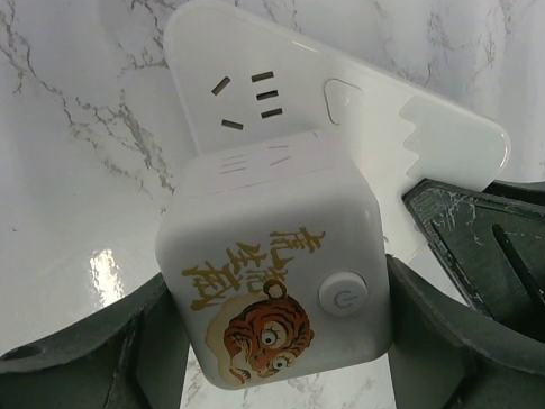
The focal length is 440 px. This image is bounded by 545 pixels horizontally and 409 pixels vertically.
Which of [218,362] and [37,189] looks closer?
[218,362]

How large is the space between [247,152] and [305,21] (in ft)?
0.370

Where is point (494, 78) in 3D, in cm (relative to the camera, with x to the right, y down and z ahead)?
(16.7, -9.5, 32.4)

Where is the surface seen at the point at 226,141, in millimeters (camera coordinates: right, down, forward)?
(-16, -23, 161)

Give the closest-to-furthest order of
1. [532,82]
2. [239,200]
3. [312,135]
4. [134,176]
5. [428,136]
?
1. [239,200]
2. [312,135]
3. [428,136]
4. [134,176]
5. [532,82]

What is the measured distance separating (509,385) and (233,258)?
64 mm

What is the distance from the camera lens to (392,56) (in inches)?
10.14

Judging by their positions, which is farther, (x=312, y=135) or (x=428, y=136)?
(x=428, y=136)

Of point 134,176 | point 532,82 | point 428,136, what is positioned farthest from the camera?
point 532,82

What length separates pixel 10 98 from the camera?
0.514 feet

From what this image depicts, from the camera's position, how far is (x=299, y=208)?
0.337 ft

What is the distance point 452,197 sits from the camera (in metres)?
0.165

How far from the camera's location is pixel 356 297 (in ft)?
0.360

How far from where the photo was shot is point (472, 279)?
0.173m

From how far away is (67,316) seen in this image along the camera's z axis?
181mm

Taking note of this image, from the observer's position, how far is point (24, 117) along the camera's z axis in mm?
160

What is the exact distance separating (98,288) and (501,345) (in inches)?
6.23

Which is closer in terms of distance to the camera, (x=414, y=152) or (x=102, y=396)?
(x=102, y=396)

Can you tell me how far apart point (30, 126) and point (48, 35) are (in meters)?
0.033

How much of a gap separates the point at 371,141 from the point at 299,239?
0.071 m

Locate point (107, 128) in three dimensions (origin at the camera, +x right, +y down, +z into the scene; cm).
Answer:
(-6.5, -3.0, 17.6)

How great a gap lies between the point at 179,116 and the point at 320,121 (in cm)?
6.6

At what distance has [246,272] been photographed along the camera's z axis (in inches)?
4.20
